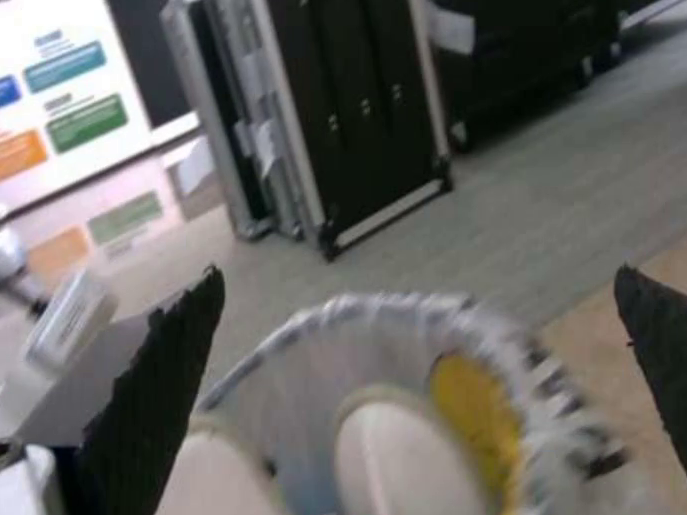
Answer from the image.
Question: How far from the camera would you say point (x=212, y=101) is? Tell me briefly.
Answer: 1.88 metres.

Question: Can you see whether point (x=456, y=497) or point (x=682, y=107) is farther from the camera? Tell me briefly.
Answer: Point (x=682, y=107), it's more distant.

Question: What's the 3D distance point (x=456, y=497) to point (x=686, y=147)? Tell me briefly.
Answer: About 1.38 metres apart.

